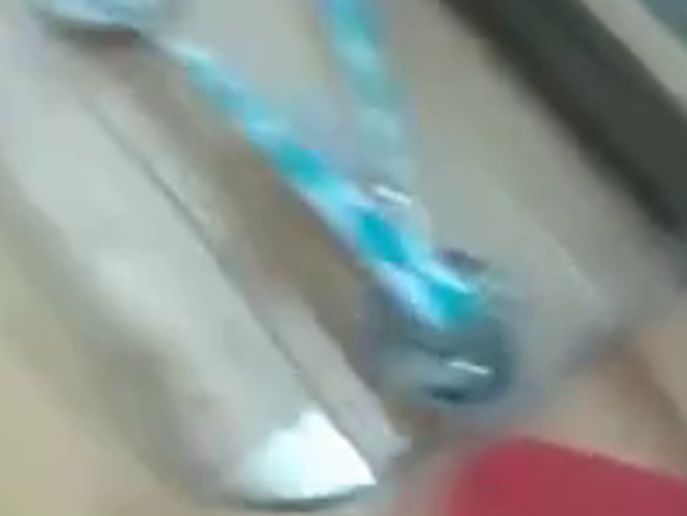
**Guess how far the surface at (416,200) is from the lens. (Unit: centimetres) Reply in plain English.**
That's 34.8 centimeters.

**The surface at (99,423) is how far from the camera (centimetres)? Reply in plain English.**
It's roughly 32.7 centimeters from the lens.

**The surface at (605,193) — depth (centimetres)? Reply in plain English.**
35.1 centimeters, roughly.

